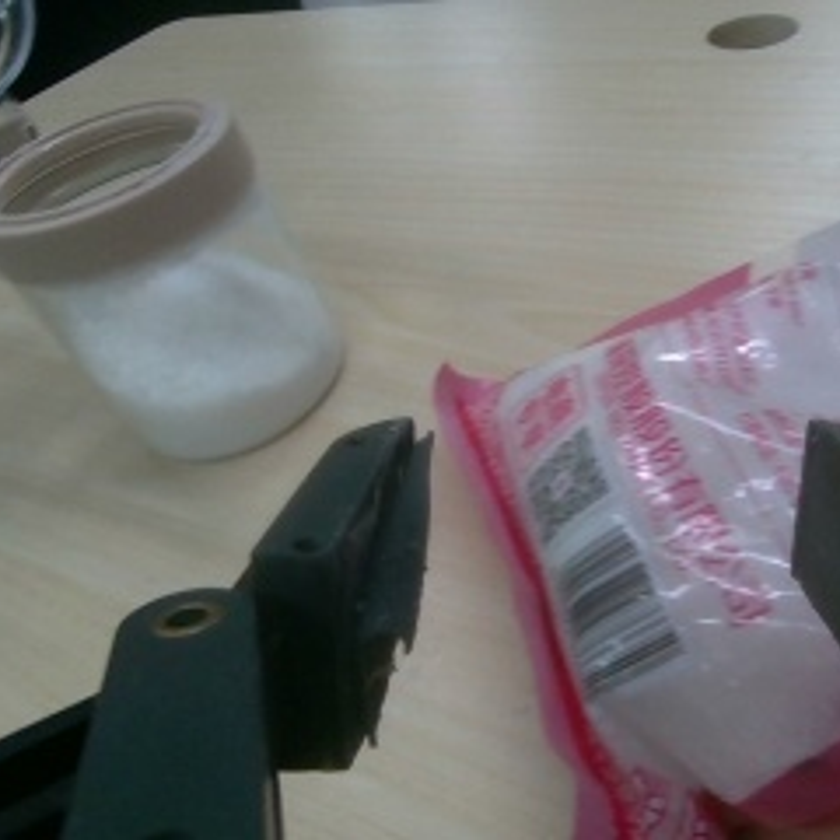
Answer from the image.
The estimated width of the jar near (x=120, y=218) is 7.2 cm.
Seen from the camera, of the jar near (x=120, y=218) and the plastic bag near (x=659, y=516) the further one is the jar.
The overall length of the jar near (x=120, y=218) works out to 11.1 cm.
